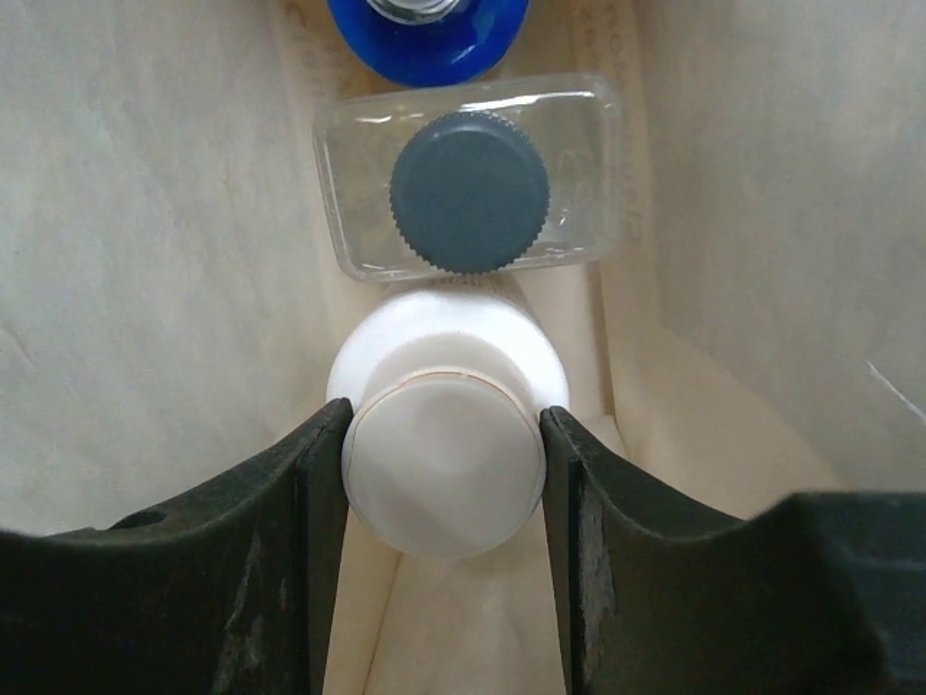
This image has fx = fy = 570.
The breadth of the dark cap @ (470,184) is about 3 centimetres.
Seen from the camera, the dark cap @ (470,184) lies at a depth of 12 centimetres.
